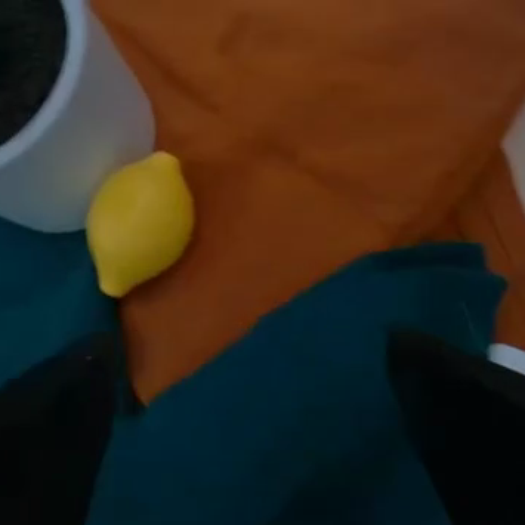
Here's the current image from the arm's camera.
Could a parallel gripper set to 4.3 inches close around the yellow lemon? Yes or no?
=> Yes
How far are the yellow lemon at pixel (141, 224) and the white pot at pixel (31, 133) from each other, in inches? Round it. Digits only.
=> 2
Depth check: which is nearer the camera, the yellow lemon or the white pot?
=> white pot
